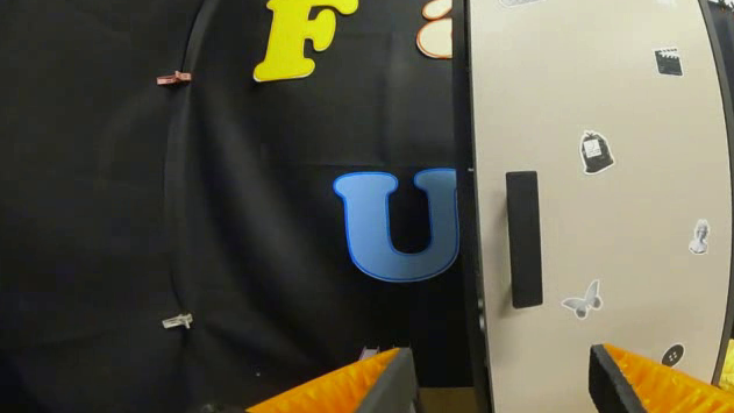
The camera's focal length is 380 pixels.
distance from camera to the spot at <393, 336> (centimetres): 88.9
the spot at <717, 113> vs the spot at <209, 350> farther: spot at <209, 350>
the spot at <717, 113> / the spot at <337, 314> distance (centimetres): 91.5
